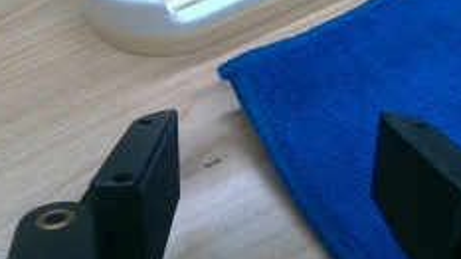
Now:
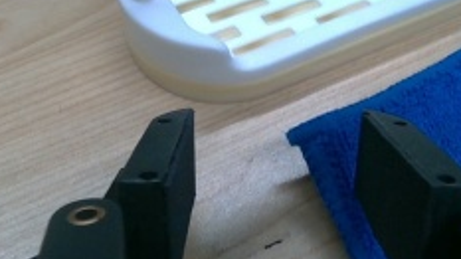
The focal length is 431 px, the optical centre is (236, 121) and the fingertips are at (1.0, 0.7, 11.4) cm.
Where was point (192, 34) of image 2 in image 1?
out of view
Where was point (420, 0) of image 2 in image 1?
out of view
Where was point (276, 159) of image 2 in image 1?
[216, 96]
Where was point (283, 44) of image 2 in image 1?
out of view
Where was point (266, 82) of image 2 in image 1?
[204, 33]
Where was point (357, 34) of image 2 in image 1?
out of view
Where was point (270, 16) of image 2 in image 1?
out of view
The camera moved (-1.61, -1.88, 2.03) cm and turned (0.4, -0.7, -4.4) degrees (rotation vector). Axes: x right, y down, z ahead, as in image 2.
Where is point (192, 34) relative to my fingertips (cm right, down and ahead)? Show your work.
In image 1: out of view, so can't triangulate
Depth by eye ≈ 11.9 cm
Right of the camera = (x - centre x) × depth / focal length = (192 - 236) × 11.9 / 431 = -1.2 cm
Down from the camera = (y - centre y) × depth / focal length = (34 - 121) × 11.9 / 431 = -2.4 cm
Offset = (right, down, depth) - fingertips = (-1.2, -2.4, 11.9) - (1.0, 0.7, 11.4) = (-2.2, -3.1, 0.5) cm
Between the fingers? no
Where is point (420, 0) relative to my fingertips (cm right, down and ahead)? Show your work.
In image 1: out of view, so can't triangulate
Depth by eye ≈ 14.5 cm
Right of the camera = (x - centre x) × depth / focal length = (420 - 236) × 14.5 / 431 = 6.2 cm
Down from the camera = (y - centre y) × depth / focal length = (0 - 121) × 14.5 / 431 = -4.1 cm
Offset = (right, down, depth) - fingertips = (6.2, -4.1, 14.5) - (1.0, 0.7, 11.4) = (5.2, -4.8, 3.1) cm
Between the fingers? no
